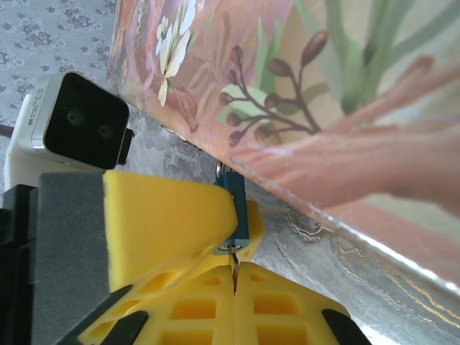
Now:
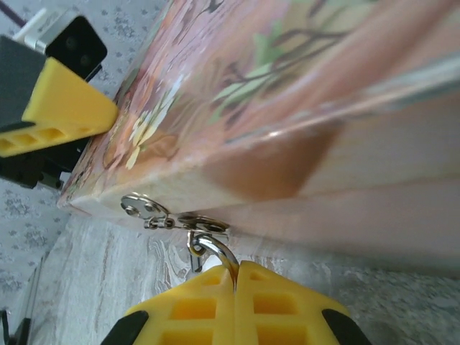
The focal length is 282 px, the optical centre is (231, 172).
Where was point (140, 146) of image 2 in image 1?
moved
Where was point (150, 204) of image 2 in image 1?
moved
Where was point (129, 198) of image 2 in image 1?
moved
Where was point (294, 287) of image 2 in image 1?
on the gripper
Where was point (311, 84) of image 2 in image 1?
moved
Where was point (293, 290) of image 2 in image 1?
on the gripper
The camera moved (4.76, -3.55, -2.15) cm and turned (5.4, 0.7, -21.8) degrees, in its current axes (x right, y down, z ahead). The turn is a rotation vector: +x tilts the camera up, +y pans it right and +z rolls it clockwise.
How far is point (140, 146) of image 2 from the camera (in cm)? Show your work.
Same point in image 1: it moved, so can't triangulate
Estimated depth ≈ 8.3 cm
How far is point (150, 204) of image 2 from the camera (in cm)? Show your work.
Same point in image 1: it moved, so can't triangulate
Estimated depth ≈ 7.7 cm
